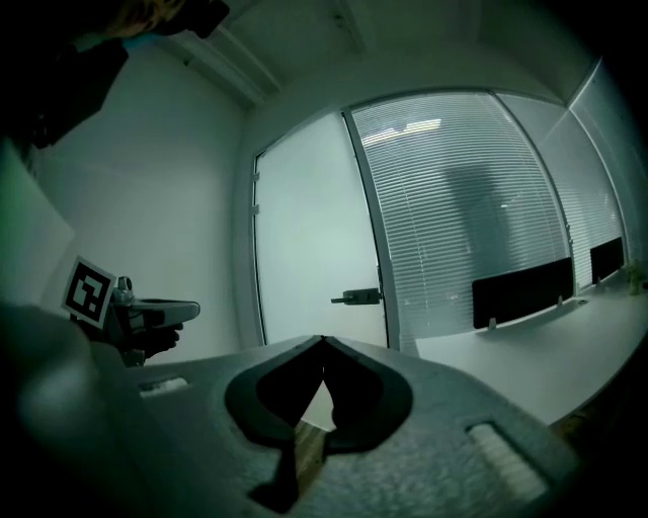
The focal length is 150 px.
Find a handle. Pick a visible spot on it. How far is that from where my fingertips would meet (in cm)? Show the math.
Where the fingertips would meet: at (316, 330), depth ≈ 10.7 cm
Handle: at (356, 297), depth ≈ 66.6 cm
Forward = object depth − fingertip depth = 66.6 − 10.7 = 55.9 cm
Right of the fingertips ≈ 14.6 cm
Down from the fingertips ≈ 12.2 cm
Straight-line distance = √(forward² + right² + down²) = √(55.9² + 14.6² + 12.2²) = 59.0 cm
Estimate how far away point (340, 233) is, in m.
0.850
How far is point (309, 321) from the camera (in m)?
0.888
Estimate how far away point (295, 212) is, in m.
0.986
